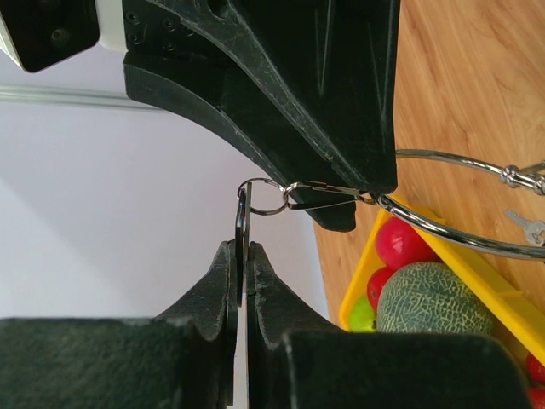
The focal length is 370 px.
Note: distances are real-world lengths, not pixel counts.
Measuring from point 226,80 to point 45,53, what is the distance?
8.0 cm

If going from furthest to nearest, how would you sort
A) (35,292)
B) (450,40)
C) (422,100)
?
(35,292)
(422,100)
(450,40)

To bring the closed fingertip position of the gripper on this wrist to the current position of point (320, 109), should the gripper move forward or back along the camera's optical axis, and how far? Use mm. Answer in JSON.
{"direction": "back", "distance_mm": 29}

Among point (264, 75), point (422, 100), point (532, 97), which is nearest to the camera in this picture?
point (264, 75)

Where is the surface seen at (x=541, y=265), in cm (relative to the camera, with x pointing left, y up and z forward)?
(-26.1, -6.0, 37.4)

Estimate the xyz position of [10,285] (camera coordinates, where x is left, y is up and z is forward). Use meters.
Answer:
(0.505, -0.157, 0.666)

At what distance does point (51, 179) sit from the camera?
77.6 cm

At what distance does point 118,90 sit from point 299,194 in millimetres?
911

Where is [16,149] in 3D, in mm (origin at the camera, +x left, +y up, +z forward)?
(576, 124, 782)

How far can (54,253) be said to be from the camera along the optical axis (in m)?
0.714

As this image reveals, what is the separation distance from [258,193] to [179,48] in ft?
2.433

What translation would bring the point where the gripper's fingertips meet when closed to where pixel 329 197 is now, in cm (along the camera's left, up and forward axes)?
(-3.4, 2.2, -0.5)

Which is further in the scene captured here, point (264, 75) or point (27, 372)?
point (264, 75)

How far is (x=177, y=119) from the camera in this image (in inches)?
36.73

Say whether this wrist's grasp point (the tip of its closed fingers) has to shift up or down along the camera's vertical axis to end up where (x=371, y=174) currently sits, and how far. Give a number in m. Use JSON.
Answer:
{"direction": "up", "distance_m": 0.028}

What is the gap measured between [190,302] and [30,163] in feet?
2.873

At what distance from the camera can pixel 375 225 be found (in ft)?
1.737

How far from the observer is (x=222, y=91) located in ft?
0.517

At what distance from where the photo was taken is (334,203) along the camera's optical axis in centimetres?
14.4

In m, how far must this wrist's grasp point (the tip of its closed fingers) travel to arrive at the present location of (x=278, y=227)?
0.732

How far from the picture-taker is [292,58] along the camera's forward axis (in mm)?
123

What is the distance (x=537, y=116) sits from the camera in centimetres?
38.3

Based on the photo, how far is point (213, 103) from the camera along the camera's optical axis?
0.154 m

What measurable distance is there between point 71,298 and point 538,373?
719 millimetres

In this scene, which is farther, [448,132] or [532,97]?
[448,132]

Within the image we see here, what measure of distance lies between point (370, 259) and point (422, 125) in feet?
0.672
